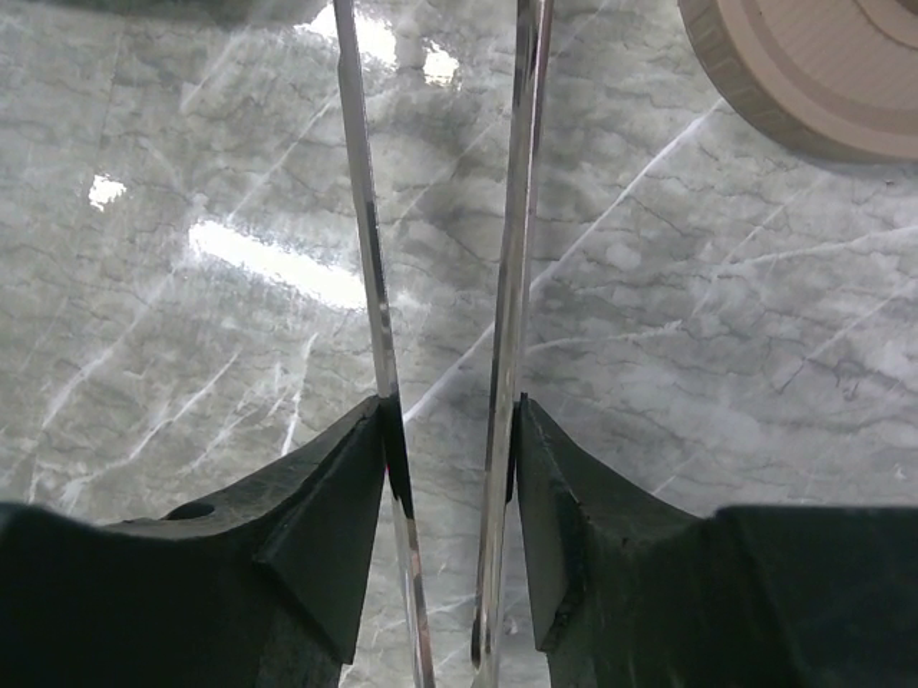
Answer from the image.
<question>Is the gripper to the left of the round tan-brown ribbed lid at x=818, y=72 in the image? (yes/no)</question>
<answer>Yes</answer>
<question>Along the gripper's pointing direction, would the round tan-brown ribbed lid at x=818, y=72 lie beyond a 0.04 metres advance? (yes/no)</question>
<answer>Yes</answer>
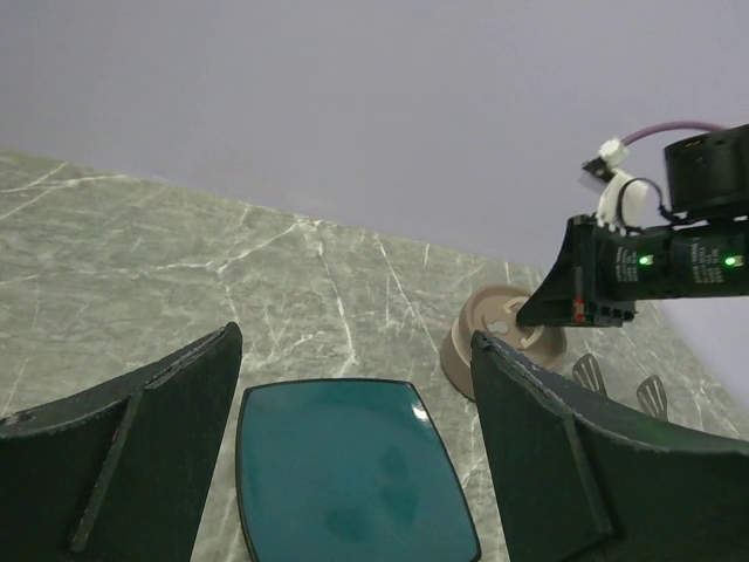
<question>Is the gripper to the left of the tan lid at x=489, y=309 in the image? (yes/no)</question>
<answer>Yes</answer>
<question>Along the gripper's pointing direction, would the tan lid at x=489, y=309 lie beyond a 0.4 metres advance? (yes/no)</question>
<answer>No</answer>
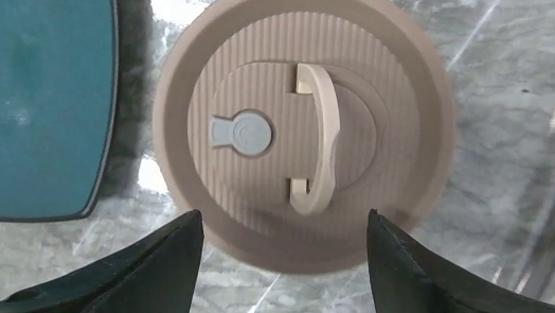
<question>Is the gripper to the left of the teal plate at x=33, y=16 in the image? (yes/no)</question>
<answer>No</answer>
<question>Along the gripper's pointing direction, would the teal plate at x=33, y=16 lie beyond a 0.07 metres advance? (yes/no)</question>
<answer>Yes</answer>
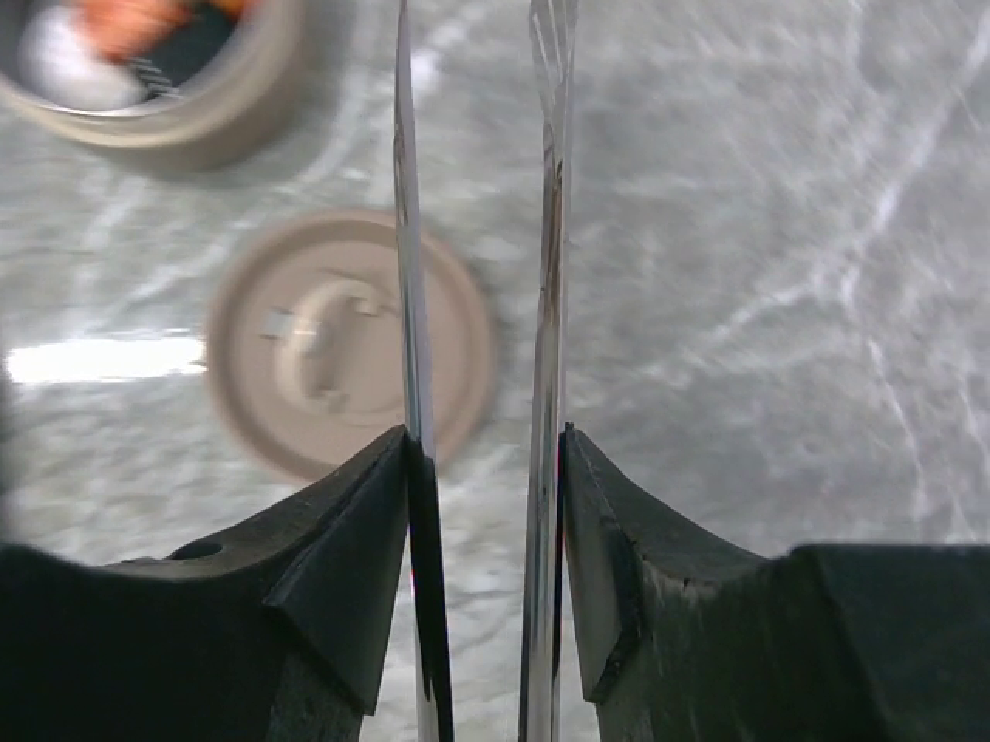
<question>Is the gripper to the left of the round tan-brown ribbed lid at x=303, y=331 in the image? (yes/no)</question>
<answer>No</answer>
<question>Along the gripper's pointing direction, would the round tan-brown ribbed lid at x=303, y=331 lie beyond a 0.1 metres advance? (yes/no)</question>
<answer>No</answer>
